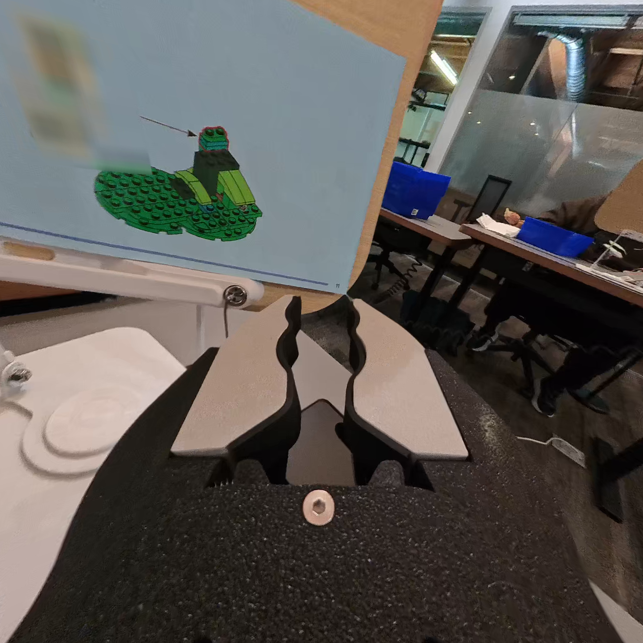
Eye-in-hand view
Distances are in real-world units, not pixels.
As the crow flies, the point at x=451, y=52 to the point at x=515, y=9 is 2.0 feet.
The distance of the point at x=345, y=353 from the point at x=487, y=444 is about 5.0 feet.
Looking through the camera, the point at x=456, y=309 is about 5.4 feet away.
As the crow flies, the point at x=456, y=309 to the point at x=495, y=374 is 2.0 feet.
